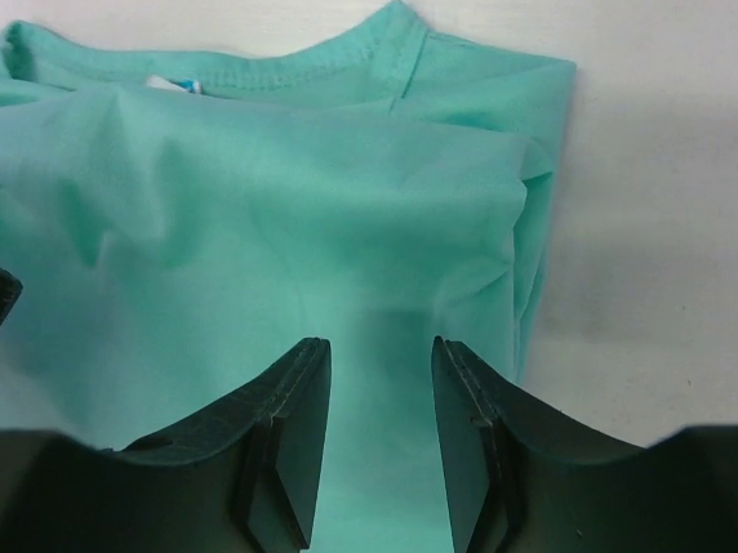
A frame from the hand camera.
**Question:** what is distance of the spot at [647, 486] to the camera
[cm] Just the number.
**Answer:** 3.5

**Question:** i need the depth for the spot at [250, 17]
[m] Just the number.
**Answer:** 0.195

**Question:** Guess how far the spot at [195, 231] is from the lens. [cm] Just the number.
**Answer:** 17.5

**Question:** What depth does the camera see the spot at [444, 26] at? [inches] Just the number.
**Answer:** 7.0

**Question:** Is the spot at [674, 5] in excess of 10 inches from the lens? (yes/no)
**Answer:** No.

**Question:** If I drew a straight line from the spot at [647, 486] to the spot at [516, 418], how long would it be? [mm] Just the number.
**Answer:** 48

